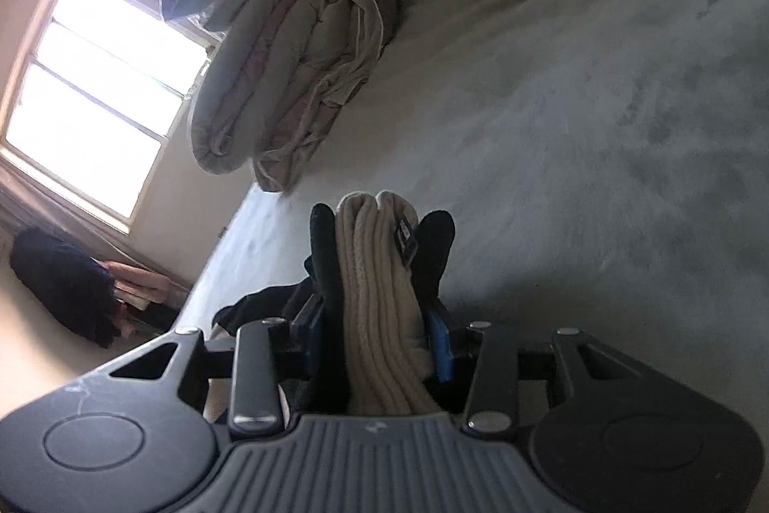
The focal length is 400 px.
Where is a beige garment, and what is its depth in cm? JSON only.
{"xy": [390, 362], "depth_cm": 10.8}
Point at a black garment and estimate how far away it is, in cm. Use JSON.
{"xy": [63, 277], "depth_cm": 186.3}
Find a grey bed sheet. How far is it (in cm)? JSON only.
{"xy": [602, 124], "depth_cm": 17.0}
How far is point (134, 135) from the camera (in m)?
2.15
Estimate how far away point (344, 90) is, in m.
0.69
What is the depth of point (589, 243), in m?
0.15
